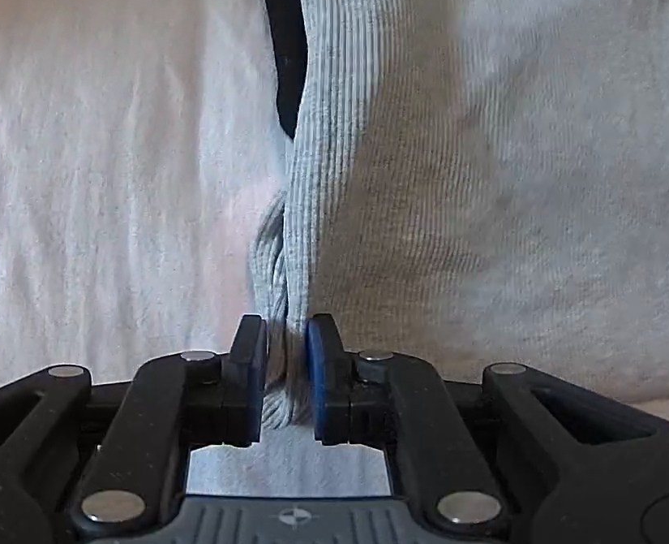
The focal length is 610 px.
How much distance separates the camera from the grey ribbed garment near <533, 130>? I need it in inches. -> 8.0
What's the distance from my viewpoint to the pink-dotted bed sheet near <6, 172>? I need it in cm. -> 16.5
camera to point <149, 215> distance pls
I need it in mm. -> 178
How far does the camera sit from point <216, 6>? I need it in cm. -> 19.4
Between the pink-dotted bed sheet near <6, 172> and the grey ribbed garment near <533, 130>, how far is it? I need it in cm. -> 17.7
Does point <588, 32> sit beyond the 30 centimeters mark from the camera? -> No.
